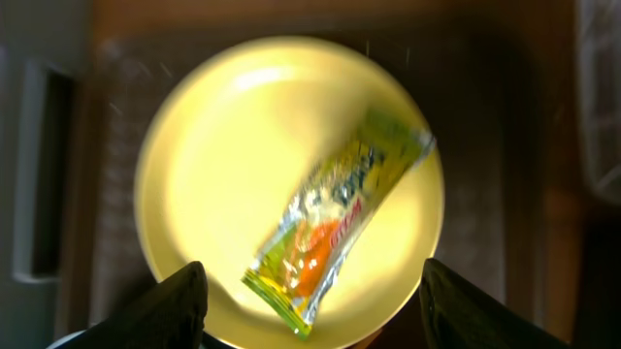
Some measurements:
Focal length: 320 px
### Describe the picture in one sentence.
A colorful wrapped packet lies on a round pale yellow plate on a dark surface, with dark gripper fingers at the bottom edge.

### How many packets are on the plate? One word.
One

### Sideways move to line up with the yellow plate at [214, 165], please.
Left: 0.062 metres

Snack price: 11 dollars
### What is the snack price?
11 dollars

### To get my fingers lined up with the snack wrapper at [340, 223], which way and how far do I move sideways?
Right: 0.018 metres

